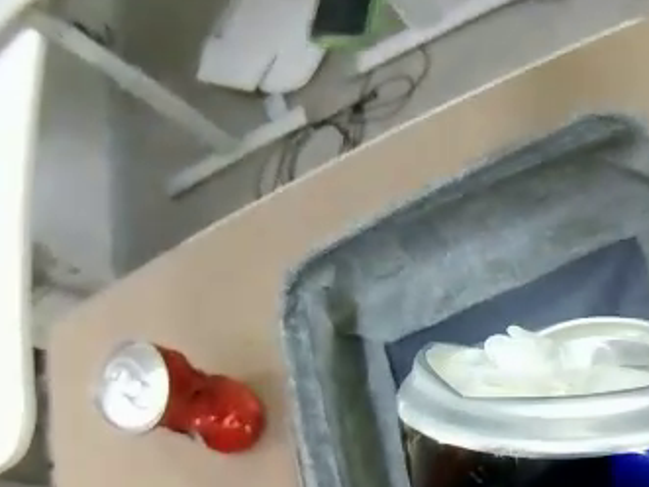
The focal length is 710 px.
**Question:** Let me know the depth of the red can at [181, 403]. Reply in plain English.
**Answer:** The distance between the lens and the red can at [181, 403] is 397 millimetres.

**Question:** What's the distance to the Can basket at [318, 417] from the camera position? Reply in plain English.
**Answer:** The estimated depth of the Can basket at [318, 417] from the camera is 372 millimetres.

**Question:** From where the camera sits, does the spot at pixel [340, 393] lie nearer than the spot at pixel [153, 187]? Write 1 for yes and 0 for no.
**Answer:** 1

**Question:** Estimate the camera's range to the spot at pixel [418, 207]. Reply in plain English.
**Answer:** The camera sees the spot at pixel [418, 207] at a depth of 372 millimetres.

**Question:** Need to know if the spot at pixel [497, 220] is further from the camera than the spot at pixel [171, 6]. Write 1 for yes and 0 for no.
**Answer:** 0

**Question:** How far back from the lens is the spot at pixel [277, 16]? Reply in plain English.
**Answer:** From where the picture was taken, the spot at pixel [277, 16] is about 1757 millimetres away.

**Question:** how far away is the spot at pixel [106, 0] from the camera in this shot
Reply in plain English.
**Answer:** Measured from the camera, the spot at pixel [106, 0] is 2405 millimetres away.

